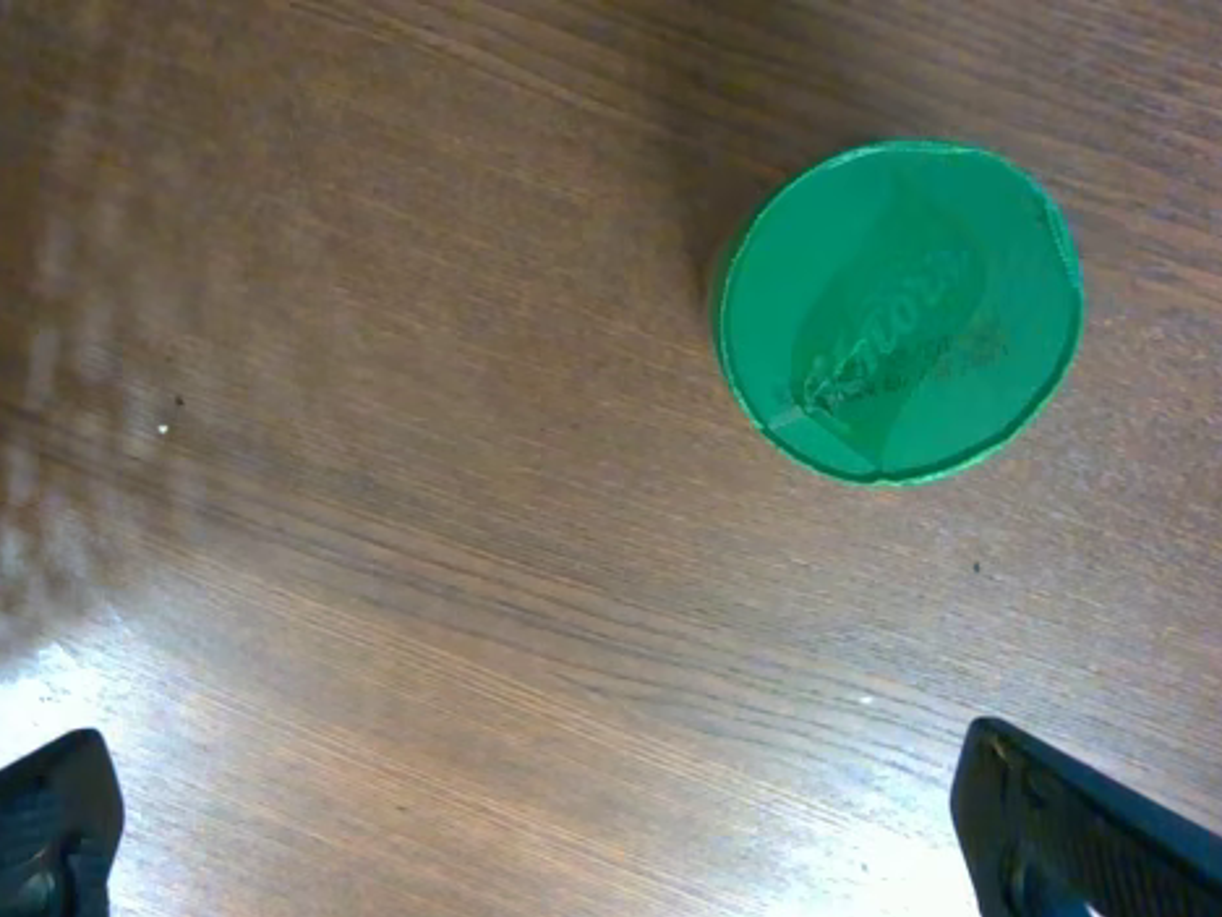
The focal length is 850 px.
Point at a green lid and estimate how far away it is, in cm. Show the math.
Pixel: (896, 288)
Opposite edges: (782, 191), (1020, 429)
Apparent size = sqrt((1020 - 782)**2 + (429 - 191)**2) = 337 px
Physical size ~ 6.4 cm
Distance from the camera = focal length * physical size / apparent size = 850 * 6.4 / 337 = 16.1 cm
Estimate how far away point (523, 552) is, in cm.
27.5
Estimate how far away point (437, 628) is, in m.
0.287
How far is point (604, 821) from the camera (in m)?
0.295
